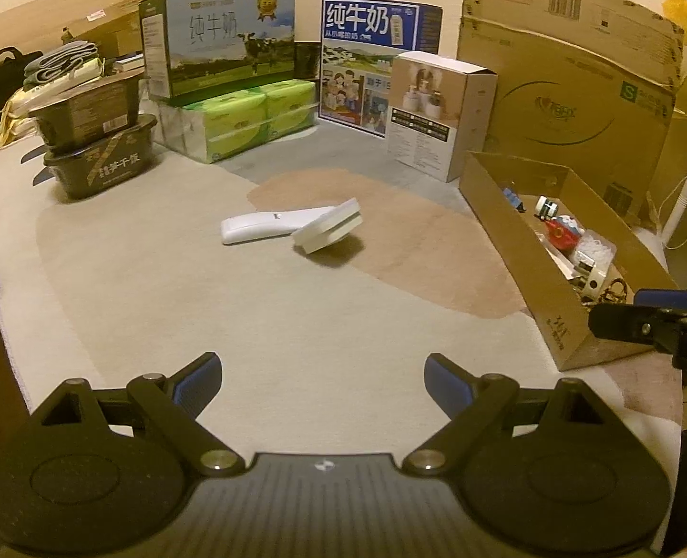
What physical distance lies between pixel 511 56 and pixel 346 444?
60.6 cm

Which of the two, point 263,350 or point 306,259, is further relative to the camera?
point 306,259

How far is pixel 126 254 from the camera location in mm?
360

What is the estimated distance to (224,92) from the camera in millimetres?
540

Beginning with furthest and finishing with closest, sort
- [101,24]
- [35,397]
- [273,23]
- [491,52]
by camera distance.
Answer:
[101,24] → [273,23] → [491,52] → [35,397]

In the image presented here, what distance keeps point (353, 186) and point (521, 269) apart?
26.3 cm

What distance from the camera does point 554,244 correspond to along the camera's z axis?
1.340ft

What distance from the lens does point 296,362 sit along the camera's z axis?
11.09 inches

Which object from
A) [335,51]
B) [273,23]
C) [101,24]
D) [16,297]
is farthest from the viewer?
[101,24]

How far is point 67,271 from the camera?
331 mm

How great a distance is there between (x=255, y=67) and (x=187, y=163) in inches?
8.69

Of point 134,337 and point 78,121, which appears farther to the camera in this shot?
point 78,121

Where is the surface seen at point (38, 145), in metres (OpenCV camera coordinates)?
(-0.806, -0.355, 0.634)

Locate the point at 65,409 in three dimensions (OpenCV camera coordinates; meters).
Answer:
(-0.072, 0.035, 0.067)

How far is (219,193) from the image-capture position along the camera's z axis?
467mm

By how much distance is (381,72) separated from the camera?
1.904 ft

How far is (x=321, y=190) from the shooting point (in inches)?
19.15

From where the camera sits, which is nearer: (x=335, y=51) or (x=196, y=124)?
(x=196, y=124)

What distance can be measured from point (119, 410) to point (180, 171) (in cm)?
52.1

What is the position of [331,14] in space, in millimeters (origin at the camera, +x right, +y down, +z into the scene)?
(-17, -519, 559)

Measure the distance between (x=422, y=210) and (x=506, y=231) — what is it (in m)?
0.123

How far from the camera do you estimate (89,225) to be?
1.300ft

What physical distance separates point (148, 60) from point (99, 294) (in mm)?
433
